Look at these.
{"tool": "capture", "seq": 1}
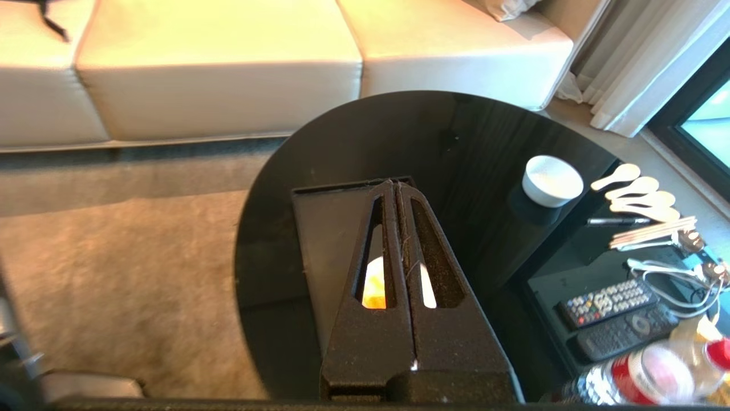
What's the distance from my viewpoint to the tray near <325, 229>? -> around 26.3 inches
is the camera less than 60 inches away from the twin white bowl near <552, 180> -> yes
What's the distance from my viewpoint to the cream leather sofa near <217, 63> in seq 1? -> around 39.6 inches
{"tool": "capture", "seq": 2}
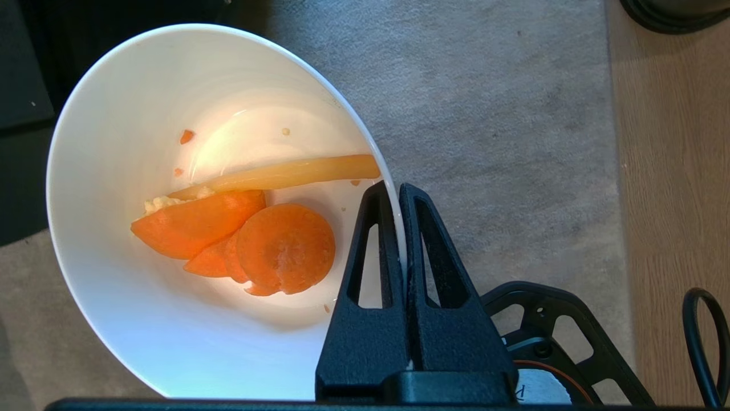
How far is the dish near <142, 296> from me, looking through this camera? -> around 5.4 inches
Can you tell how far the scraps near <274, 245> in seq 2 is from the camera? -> around 5.2 inches
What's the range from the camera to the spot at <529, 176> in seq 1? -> around 30.7 inches
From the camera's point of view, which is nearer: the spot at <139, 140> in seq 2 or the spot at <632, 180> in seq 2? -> the spot at <139, 140> in seq 2
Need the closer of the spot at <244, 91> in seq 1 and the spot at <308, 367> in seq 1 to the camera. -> the spot at <308, 367> in seq 1
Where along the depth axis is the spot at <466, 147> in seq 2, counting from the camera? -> around 29.0 inches
